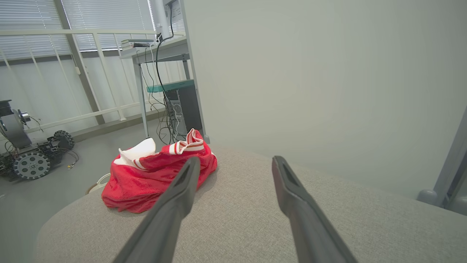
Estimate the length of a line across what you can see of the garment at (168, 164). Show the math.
Physical span: about 21.4 cm
Edge pixels: (102, 191), (210, 149)
Span in the image = sqrt((210 - 102)^2 + (191 - 149)^2) = 116 px
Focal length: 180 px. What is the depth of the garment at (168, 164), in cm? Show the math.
Depth = focal length * physical span / span in the image = 180 * 21.4 / 116 = 33.2 cm
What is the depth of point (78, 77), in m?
1.833
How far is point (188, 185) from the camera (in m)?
0.084
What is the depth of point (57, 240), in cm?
27.9
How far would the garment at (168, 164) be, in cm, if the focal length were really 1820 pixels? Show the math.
Depth = focal length * physical span / span in the image = 1820 * 21.4 / 116 = 335.8 cm
